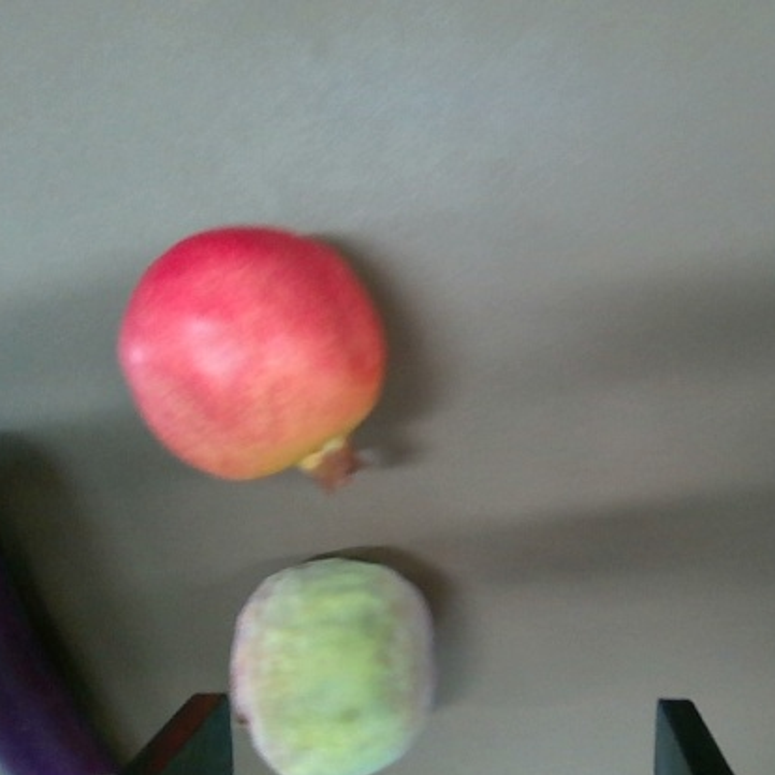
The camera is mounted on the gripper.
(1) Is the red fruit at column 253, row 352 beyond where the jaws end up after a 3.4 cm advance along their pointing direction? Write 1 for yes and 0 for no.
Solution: 1
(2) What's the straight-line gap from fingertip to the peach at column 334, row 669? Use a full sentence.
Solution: The distance separating the peach at column 334, row 669 from the fingertips is 8.5 cm.
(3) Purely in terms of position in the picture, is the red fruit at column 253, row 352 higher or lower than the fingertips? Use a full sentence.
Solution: The red fruit at column 253, row 352 is higher in the picture.
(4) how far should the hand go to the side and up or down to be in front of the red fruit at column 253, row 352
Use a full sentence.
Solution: Lining the jaws up with the red fruit at column 253, row 352 requires a translation of 5.6 cm to the left and 8.2 cm up.
